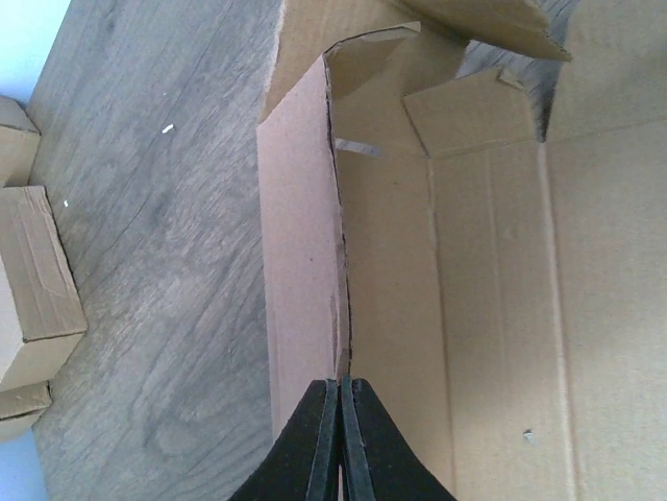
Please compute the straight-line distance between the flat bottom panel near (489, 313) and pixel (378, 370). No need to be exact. 55 millimetres
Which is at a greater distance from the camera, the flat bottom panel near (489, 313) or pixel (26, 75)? pixel (26, 75)
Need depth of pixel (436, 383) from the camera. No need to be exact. 179 millimetres
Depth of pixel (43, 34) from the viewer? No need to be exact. 455 millimetres
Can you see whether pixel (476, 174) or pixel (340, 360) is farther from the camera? pixel (476, 174)
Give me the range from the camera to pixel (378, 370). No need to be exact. 162 millimetres
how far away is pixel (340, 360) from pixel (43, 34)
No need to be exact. 559 millimetres
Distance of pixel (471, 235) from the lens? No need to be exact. 179 millimetres
